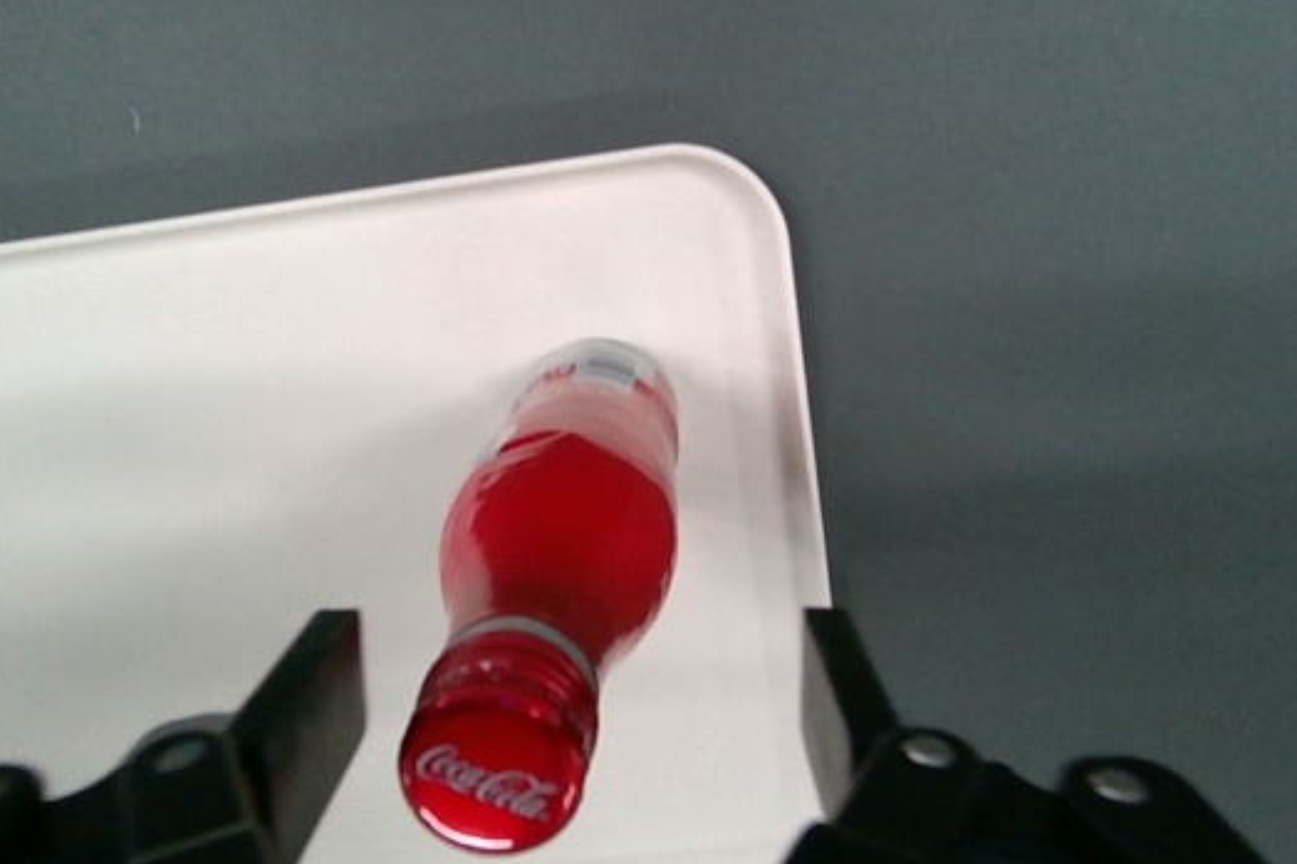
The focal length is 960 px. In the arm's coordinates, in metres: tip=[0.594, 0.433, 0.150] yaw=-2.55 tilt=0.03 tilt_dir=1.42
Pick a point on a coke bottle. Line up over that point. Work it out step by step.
Coke bottle: at (558, 560)
Spot straight below the gripper: (570, 642)
Offset right in the image ≈ -0.003 m
Offset up in the image ≈ 0.006 m
Image right, in the arm's axes = (cos(yaw), sin(yaw)) = (cos(-2.55), sin(-2.55)) = (-0.830, -0.558)
Image up, in the arm's axes = (-sin(yaw), cos(yaw)) = (0.558, -0.830)
Move = offset right · image right + offset up · image up = -0.003 · (-0.830, -0.558) + 0.006 · (0.558, -0.830) = (0.006, -0.003) m
New position = tip + move = (0.594, 0.433) + (0.006, -0.003) = (0.600, 0.430) m
Distance to move = √(0.006² + (-0.003)²) = 0.007 m
Lined up before moving (within 0.02 m)? 0.007 < 0.02, so yes
